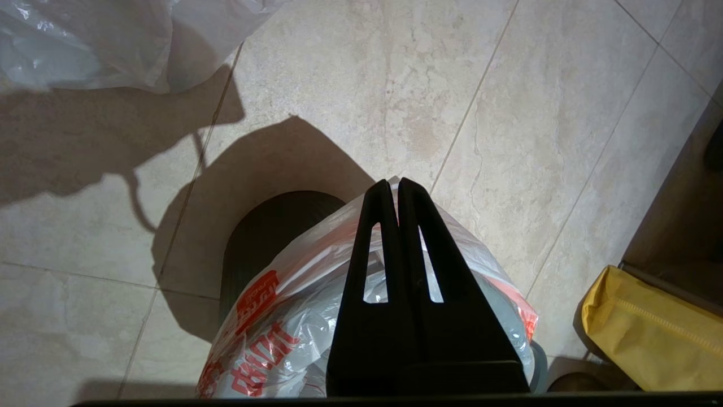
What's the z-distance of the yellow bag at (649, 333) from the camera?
Depth: 25.7 in.
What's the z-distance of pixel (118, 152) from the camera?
Depth: 15.1 in.
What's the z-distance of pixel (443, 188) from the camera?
Depth: 21.3 in.
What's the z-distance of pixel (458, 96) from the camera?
Depth: 19.8 in.
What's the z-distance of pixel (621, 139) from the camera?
Depth: 25.3 in.
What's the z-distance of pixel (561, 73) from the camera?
Depth: 21.7 in.
